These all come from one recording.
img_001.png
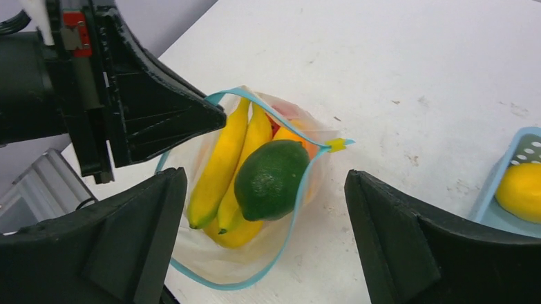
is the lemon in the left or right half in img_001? Right
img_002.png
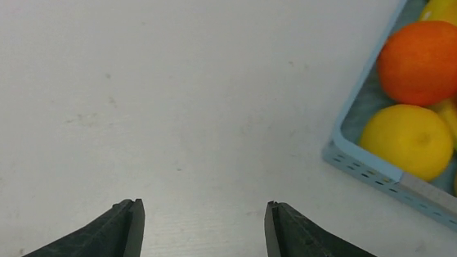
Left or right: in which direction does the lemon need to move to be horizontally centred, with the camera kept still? Left
